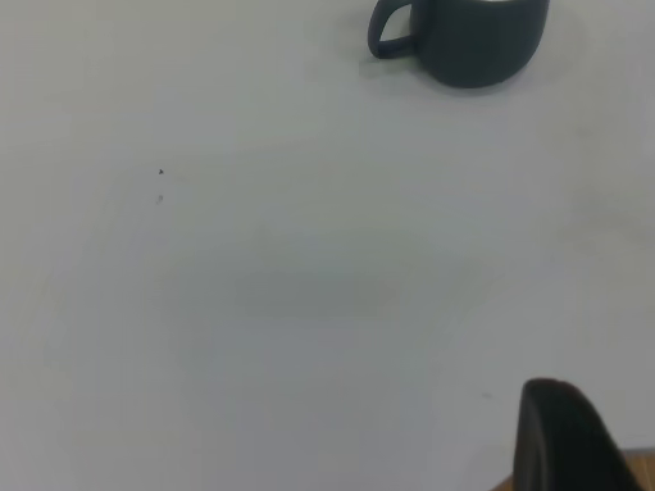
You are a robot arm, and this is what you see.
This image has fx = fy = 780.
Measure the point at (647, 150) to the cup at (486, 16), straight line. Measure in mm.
About 147 mm.

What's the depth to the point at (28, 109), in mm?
About 572 mm.

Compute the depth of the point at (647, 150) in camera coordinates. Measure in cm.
About 54.2 cm.

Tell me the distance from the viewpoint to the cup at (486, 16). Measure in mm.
About 509 mm.

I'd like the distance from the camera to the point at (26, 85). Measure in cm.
About 58.1 cm.

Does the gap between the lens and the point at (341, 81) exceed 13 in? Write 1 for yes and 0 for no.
1

